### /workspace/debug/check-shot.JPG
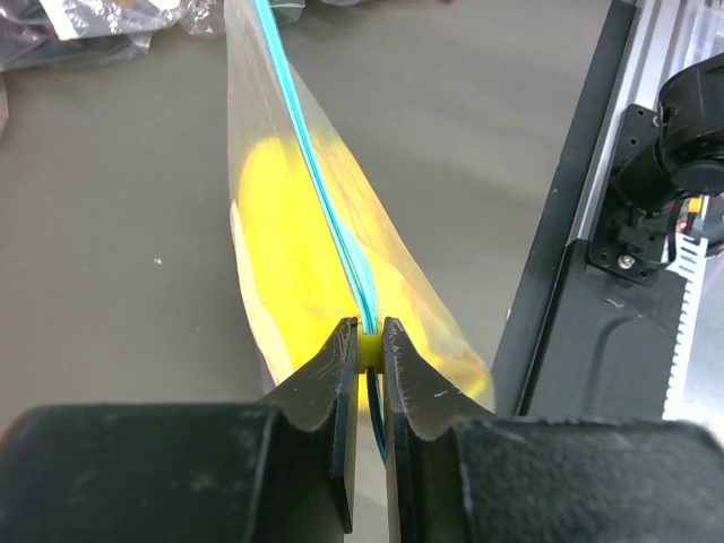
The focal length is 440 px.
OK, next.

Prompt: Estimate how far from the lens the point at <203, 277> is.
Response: 378 millimeters.

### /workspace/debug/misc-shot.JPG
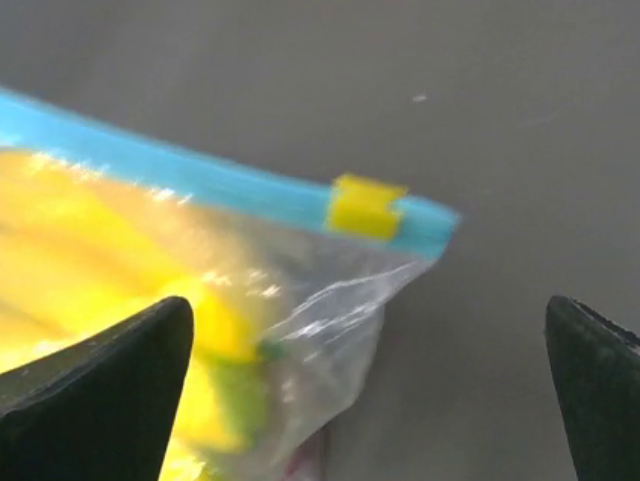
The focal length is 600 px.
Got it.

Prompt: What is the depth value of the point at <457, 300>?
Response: 288 millimeters.

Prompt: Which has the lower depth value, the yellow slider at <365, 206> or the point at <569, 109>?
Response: The yellow slider at <365, 206>.

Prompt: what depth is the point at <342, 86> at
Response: 376 millimeters.

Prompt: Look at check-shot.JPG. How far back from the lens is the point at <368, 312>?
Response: 135 millimeters.

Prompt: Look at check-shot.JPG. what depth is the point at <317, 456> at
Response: 47 millimeters.

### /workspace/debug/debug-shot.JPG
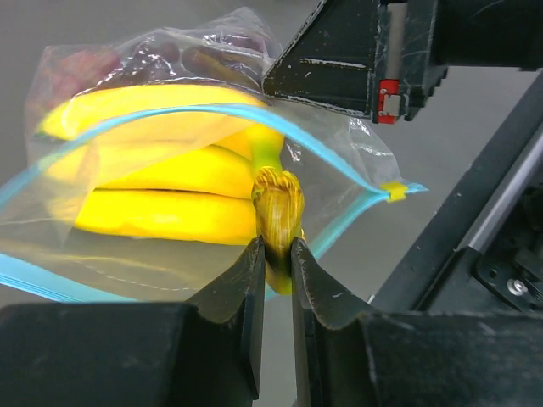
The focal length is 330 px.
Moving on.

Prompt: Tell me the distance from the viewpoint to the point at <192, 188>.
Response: 225 millimeters.

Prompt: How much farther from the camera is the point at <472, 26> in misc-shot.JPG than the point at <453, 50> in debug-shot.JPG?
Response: 211 millimeters.

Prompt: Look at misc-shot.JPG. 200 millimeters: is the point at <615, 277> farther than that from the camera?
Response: Yep.

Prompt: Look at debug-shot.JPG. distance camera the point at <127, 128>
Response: 201 millimeters.

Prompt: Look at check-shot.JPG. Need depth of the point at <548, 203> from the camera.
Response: 443 millimeters.

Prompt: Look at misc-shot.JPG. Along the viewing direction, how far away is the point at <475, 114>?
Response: 323 millimeters.

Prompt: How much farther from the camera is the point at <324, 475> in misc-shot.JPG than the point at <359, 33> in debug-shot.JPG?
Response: 125 millimeters.

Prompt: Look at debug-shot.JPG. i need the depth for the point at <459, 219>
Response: 317 millimeters.

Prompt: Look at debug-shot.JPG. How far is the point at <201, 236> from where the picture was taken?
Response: 224 millimeters.

